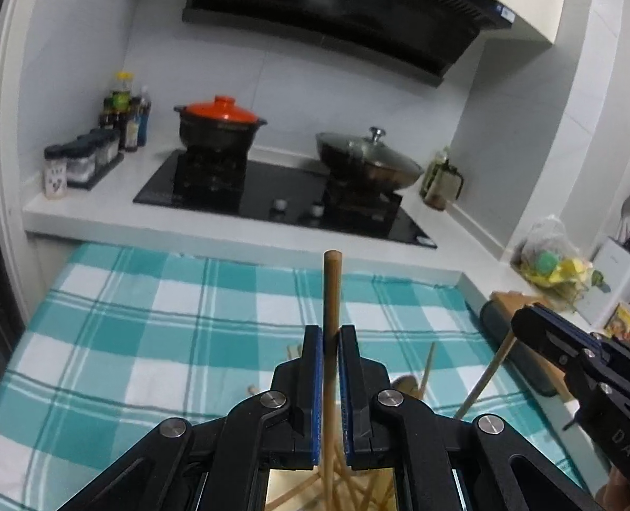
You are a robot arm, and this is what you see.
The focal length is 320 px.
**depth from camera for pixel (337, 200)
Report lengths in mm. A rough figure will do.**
883 mm.

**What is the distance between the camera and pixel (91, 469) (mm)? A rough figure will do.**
227 mm.

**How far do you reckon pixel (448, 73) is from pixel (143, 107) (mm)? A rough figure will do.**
1086 mm.

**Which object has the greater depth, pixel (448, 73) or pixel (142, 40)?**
Pixel (448, 73).

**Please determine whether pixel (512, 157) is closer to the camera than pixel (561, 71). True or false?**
False.

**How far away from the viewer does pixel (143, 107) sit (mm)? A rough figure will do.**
839 mm.

